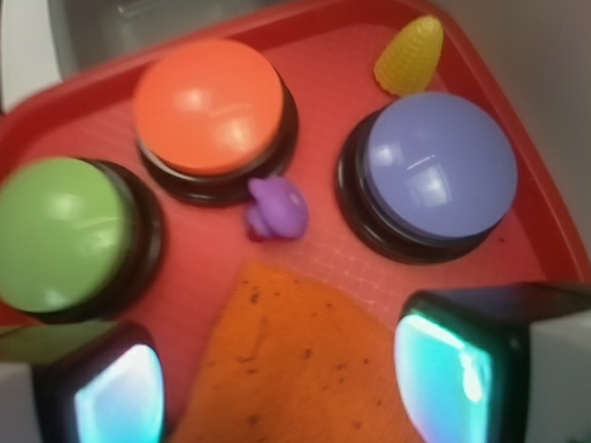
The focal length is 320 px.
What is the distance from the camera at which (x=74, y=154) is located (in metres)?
0.17

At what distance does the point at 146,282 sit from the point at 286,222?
0.07 metres

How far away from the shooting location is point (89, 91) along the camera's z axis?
0.556 ft

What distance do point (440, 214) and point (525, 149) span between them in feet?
0.24

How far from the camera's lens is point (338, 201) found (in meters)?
0.17

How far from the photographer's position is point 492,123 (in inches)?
5.80

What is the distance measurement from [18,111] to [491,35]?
0.27 m

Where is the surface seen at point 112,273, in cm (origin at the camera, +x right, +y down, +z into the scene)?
(-7.6, 2.2, 12.7)

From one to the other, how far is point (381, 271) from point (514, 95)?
124 mm

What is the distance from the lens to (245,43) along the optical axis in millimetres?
182

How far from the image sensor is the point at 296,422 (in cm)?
10.8

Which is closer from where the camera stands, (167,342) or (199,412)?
(199,412)

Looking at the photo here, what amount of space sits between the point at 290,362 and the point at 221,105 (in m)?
0.11

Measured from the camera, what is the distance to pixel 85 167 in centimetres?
13.4

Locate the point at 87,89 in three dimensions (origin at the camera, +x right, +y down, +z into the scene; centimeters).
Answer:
(-11.7, -7.5, 16.9)

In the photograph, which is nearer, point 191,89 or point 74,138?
point 191,89

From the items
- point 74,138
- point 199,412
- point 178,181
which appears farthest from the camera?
point 74,138

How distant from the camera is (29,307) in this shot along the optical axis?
0.388ft

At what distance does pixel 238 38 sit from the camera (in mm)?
179

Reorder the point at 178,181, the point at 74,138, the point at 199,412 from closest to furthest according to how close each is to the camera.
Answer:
the point at 199,412 → the point at 178,181 → the point at 74,138

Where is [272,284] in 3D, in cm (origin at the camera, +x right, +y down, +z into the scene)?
(-1.0, 2.8, 13.8)

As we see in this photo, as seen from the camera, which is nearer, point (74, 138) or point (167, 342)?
point (167, 342)
